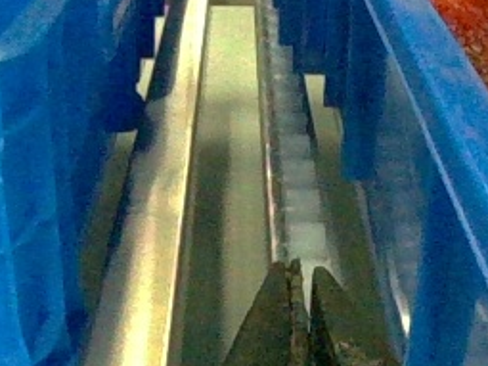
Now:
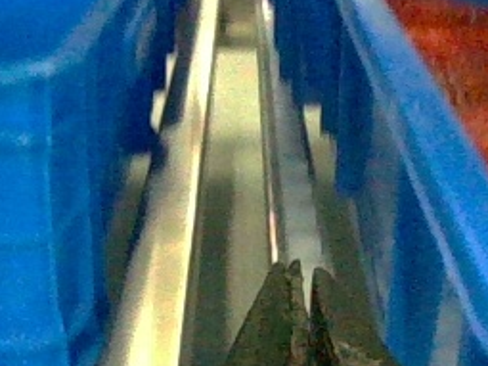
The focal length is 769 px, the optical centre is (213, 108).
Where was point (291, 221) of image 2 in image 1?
[292, 206]
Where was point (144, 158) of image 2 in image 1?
[129, 135]
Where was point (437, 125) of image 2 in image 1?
out of view
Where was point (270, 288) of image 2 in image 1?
on the gripper
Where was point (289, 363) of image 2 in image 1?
on the gripper
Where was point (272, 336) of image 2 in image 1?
on the gripper
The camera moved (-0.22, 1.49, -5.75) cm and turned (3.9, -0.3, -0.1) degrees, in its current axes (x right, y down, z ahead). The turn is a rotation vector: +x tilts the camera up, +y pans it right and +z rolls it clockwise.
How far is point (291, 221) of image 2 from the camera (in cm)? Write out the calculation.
Same point in image 1: (292, 206)
Lens distortion: small
With the camera's turn undone = (292, 206) rotated by (-3.9, 0.3, 0.1) degrees = (297, 260)
Parallax in y = 260 − 221 = 39 px
Pixels from centre = 260 − 108 = 152 px
Depth = (focal length × move down − pixels from centre × move ahead) ÷ parallax = (769 × 1.49 − 152 × (-5.75)) ÷ 39 = (1145.81 − (-874)) ÷ 39 = 2019.81 ÷ 39 = 51.8 cm
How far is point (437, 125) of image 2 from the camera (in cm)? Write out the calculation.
Same point in image 1: out of view, so can't triangulate
Depth ≈ 25.3 cm
